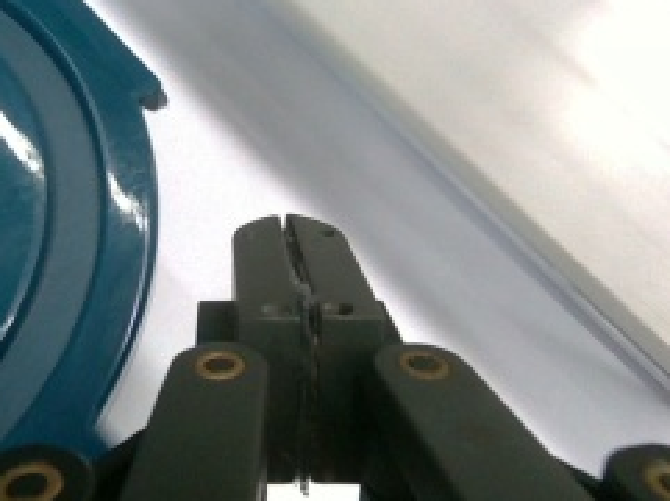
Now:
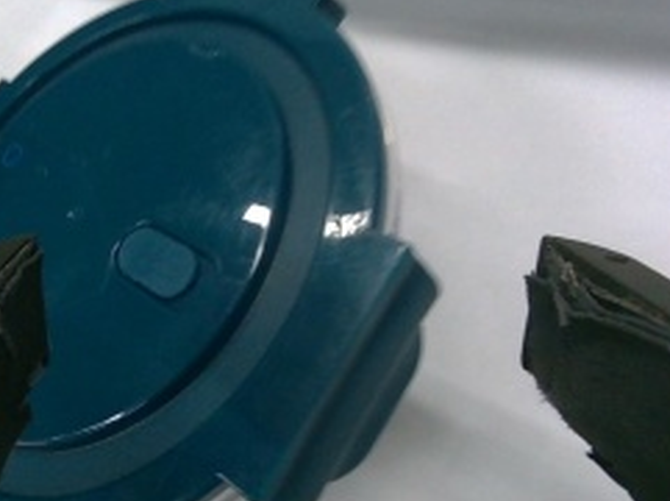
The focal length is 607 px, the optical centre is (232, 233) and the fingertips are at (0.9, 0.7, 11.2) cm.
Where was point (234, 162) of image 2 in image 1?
out of view
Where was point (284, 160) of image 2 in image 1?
[33, 277]
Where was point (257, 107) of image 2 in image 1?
[24, 195]
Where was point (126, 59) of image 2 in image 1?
out of view
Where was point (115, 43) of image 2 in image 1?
out of view
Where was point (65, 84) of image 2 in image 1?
out of view
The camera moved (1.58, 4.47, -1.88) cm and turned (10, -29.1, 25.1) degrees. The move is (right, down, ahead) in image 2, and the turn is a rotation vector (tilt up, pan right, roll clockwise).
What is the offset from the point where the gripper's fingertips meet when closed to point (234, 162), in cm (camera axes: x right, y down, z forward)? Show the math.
Match in image 1: out of view, so can't triangulate
Depth by eye ≈ 12.9 cm
Right of the camera = (x − centre x) × depth ÷ focal length = (234 − 232) × 12.9 ÷ 607 = 0.0 cm
Down from the camera = (y − centre y) × depth ÷ focal length = (162 − 233) × 12.9 ÷ 607 = -1.5 cm
Offset = (right, down, depth) − fingertips = (0.0, -1.5, 12.9) − (0.9, 0.7, 11.2) = (-0.9, -2.2, 1.7) cm
Between the fingers? no
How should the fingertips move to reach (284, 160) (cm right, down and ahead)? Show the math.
Match in image 1: (33, 277)
Lens distortion: small
Without the rotation = (33, 277) rotated by (-10, 29.1, -25.1) degrees = (401, 397)
Shift in y = 397 − 160 = 237 px
Pixels from centre = 397 − 233 = 164 px
Depth = (focal length × move down − pixels from centre × move ahead) ÷ shift = (607 × 4.47 − 164 × (-1.88)) ÷ 237 = (2713.29 − (-308.32)) ÷ 237 = 3021.61 ÷ 237 = 12.7 cm
Right of the camera = (x − centre x) × depth ÷ focal length = (284 − 232) × 12.7 ÷ 607 = 1.1 cm
Down from the camera = (y − centre y) × depth ÷ focal length = (160 − 233) × 12.7 ÷ 607 = -1.5 cm
Offset = (right, down, depth) − fingertips = (1.1, -1.5, 12.7) − (0.9, 0.7, 11.2) = (0.2, -2.2, 1.5) cm
Between the fingers? no
